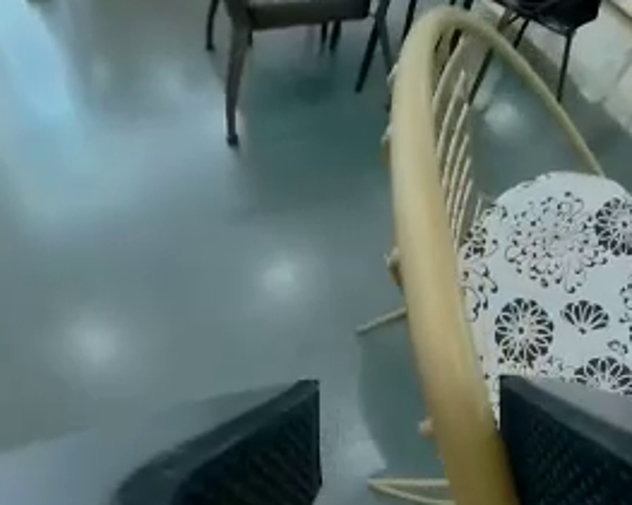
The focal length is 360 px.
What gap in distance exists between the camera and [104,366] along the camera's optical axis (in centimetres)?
84.3

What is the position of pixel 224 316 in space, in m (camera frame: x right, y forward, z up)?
(-0.219, 0.888, -0.152)

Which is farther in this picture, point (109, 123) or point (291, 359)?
point (109, 123)

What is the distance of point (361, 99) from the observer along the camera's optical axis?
1163mm

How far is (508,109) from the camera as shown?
3.960 feet

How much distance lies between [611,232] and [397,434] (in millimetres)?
620

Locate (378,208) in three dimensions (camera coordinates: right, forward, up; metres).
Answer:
(0.169, 0.982, 0.121)

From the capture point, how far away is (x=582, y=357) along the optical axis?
0.30 meters

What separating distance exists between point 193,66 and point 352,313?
1082 mm

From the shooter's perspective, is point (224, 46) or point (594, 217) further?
point (224, 46)

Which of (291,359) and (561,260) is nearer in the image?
(561,260)

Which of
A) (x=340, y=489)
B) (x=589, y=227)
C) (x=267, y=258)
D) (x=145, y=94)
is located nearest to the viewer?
(x=589, y=227)

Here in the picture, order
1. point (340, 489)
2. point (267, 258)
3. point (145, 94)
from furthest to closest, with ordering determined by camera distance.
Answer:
point (145, 94) > point (267, 258) > point (340, 489)

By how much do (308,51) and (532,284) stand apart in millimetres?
1278

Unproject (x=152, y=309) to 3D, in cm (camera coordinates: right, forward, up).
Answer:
(-40.3, 90.5, -14.1)

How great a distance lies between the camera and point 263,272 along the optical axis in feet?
3.04

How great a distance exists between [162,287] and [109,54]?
107.3 centimetres

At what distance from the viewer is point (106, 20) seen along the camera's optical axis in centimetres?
144.5

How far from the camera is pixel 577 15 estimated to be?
2.760 feet

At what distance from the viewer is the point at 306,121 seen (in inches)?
44.39

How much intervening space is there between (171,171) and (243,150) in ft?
0.73

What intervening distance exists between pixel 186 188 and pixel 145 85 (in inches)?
20.96

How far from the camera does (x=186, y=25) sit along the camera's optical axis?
1.40 meters
